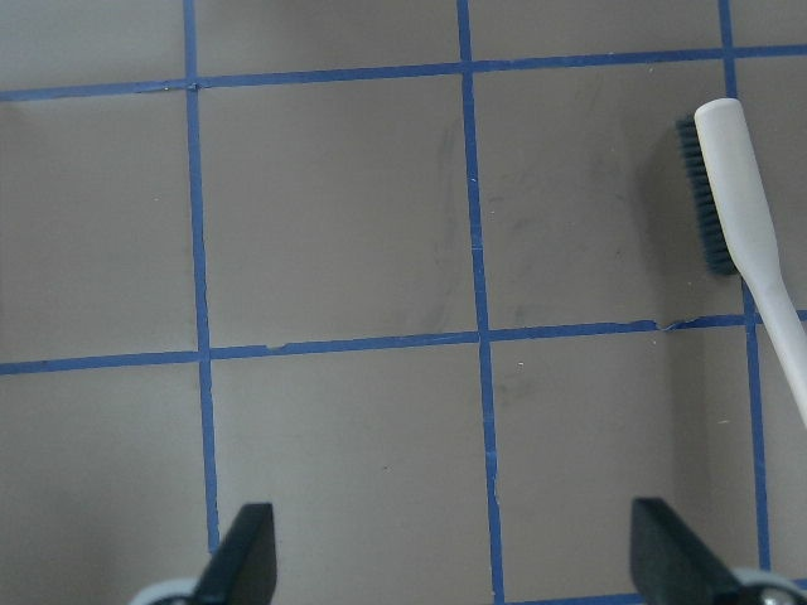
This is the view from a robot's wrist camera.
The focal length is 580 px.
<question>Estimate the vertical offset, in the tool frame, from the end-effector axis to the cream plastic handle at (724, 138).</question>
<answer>up 16.1 cm</answer>
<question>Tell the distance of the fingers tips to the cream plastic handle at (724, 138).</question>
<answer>43.2 cm</answer>
